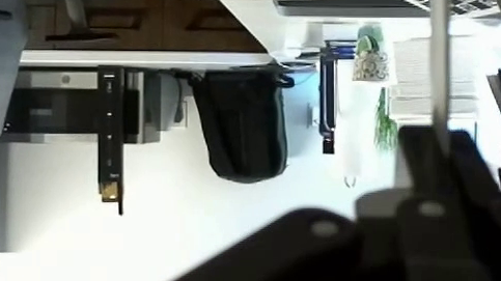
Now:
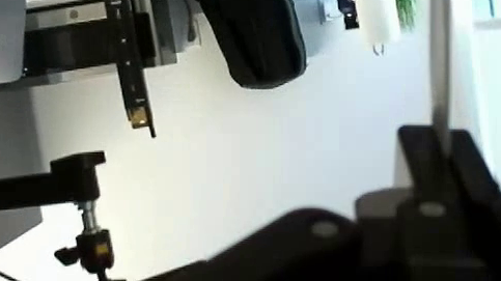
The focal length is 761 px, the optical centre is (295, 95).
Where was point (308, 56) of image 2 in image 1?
[289, 157]
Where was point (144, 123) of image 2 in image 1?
[114, 199]
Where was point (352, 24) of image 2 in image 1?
[328, 149]
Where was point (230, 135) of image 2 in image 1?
[198, 223]
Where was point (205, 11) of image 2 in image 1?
[196, 97]
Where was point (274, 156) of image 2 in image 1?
hidden
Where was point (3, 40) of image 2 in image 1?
out of view
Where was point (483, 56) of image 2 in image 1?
hidden
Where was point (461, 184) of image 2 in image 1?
on the gripper
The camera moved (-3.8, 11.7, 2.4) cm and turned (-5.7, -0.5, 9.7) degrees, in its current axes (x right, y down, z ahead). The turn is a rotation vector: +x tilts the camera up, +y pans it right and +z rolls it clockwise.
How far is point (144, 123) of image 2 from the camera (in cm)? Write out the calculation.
Match in image 1: (114, 199)
Lens distortion: small
With the camera's turn undone = (114, 199) rotated by (5.7, 0.5, -9.7) degrees = (136, 151)
Disparity in y = 151 − 123 = 28 px
Pixels from centre = 151 − 95 = 56 px
Depth = (focal length × move down − pixels from centre × move ahead) / disparity = (761 × 11.7 − 56 × 2.4) / 28 = (8903.7 − 134.4) / 28 = 8769.3 / 28 = 313.2 cm
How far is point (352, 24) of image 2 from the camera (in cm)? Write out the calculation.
Match in image 1: (328, 149)
Lens distortion: small
With the camera's turn undone = (328, 149) rotated by (5.7, 0.5, -9.7) degrees = (337, 67)
Disparity in y = 67 − 24 = 43 px
Pixels from centre = 67 − 95 = -28 px
Depth = (focal length × move down − pixels from centre × move ahead) / disparity = (761 × 11.7 − (-28) × 2.4) / 43 = (8903.7 − (-67.2)) / 43 = 8970.9 / 43 = 208.6 cm
